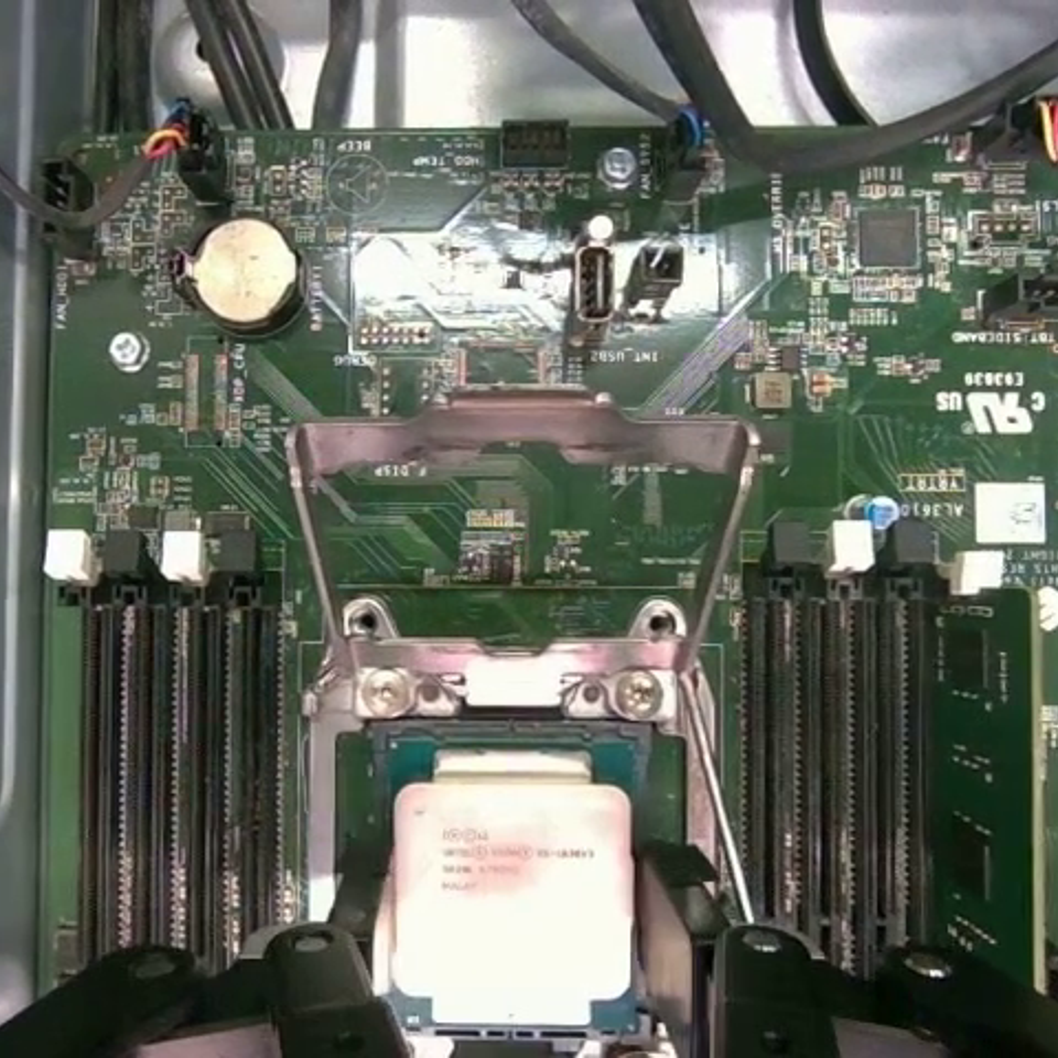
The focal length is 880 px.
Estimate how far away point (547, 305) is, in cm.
16.8
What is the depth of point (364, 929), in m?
0.12
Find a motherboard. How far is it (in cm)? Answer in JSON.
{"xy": [380, 276], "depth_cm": 16.9}
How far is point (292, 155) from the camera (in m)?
0.17
